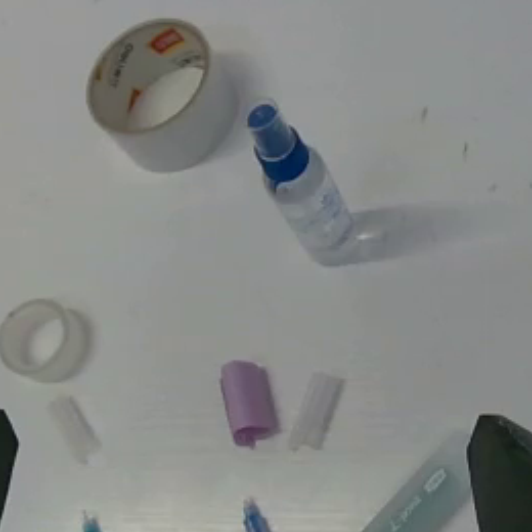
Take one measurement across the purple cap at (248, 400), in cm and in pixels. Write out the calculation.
True span: about 4.3 cm
Edge pixels: (240, 361), (256, 440)
Span in the image = sqrt((256 - 240)^2 + (440 - 361)^2) = 81 px
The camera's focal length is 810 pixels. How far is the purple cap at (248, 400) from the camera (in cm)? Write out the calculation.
Depth = focal length * true span / span in the image = 810 * 4.3 / 81 = 43.0 cm
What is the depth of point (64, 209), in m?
0.54
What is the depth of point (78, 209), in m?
0.53
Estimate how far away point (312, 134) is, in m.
0.49
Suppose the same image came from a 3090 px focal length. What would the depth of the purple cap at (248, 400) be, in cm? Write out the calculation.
Depth = focal length * true span / span in the image = 3090 * 4.3 / 81 = 164.0 cm
